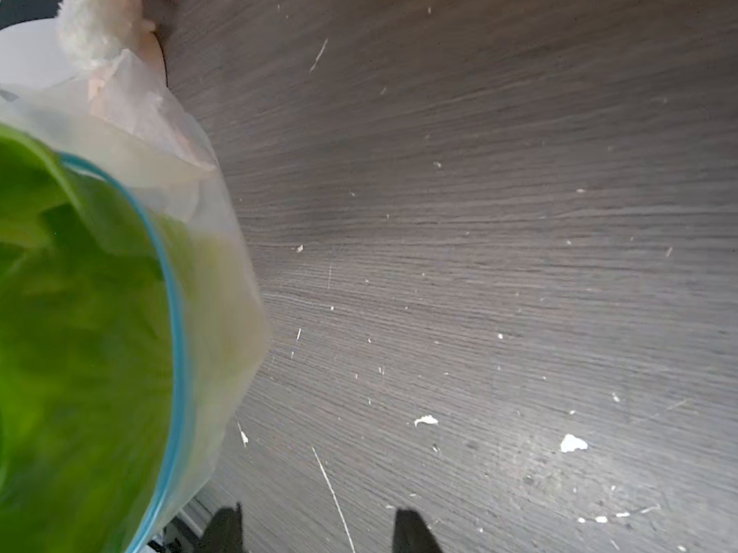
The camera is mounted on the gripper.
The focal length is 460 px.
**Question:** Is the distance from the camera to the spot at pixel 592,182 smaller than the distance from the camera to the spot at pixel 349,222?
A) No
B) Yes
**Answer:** B

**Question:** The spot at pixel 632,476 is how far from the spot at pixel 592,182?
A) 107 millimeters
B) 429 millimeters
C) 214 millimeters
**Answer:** A

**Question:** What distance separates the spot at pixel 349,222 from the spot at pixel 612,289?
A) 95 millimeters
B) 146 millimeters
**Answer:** B

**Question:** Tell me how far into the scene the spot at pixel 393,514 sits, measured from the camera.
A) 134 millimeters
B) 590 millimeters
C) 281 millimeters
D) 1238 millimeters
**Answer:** C

